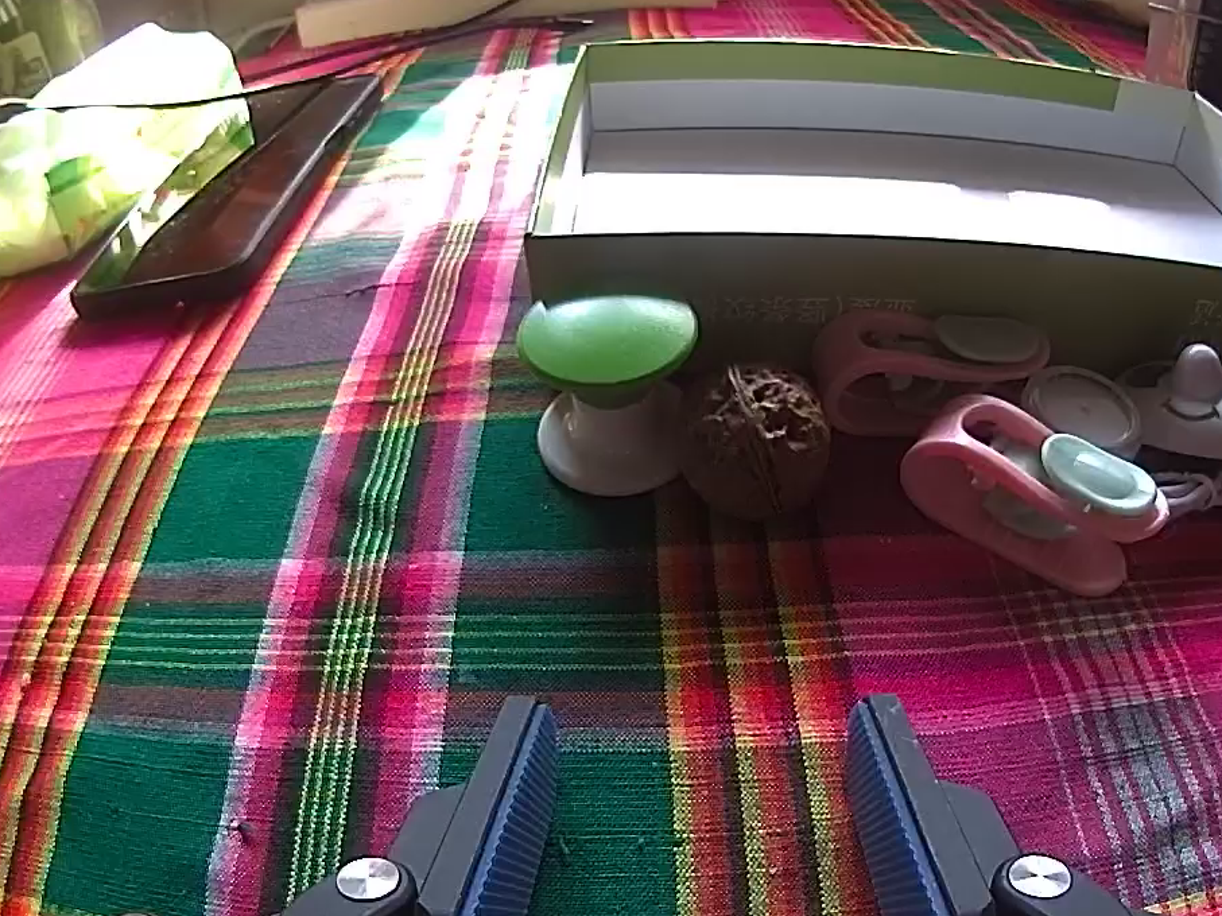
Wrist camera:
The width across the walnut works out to 2.7 centimetres.
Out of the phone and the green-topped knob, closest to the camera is the green-topped knob.
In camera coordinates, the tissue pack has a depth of 23.0 centimetres.
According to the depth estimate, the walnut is 14.4 centimetres from the camera.
